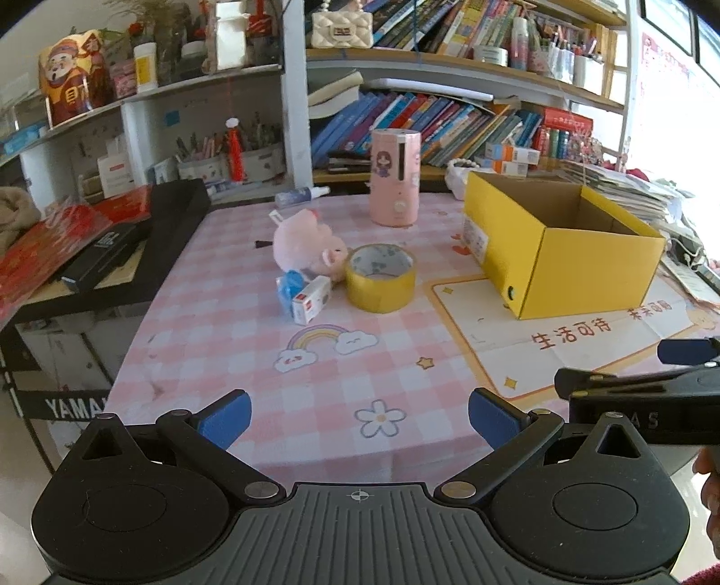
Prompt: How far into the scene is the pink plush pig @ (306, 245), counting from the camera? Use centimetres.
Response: 38.8 centimetres

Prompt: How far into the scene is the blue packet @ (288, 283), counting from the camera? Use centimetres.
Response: 35.6 centimetres

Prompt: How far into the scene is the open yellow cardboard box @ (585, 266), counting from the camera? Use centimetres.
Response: 32.1 centimetres

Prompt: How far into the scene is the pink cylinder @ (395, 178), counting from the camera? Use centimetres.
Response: 50.9 centimetres

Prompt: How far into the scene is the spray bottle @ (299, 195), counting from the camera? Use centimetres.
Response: 64.4 centimetres

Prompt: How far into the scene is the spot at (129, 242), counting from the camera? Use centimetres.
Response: 46.2 centimetres

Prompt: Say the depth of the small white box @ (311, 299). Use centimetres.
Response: 35.2 centimetres

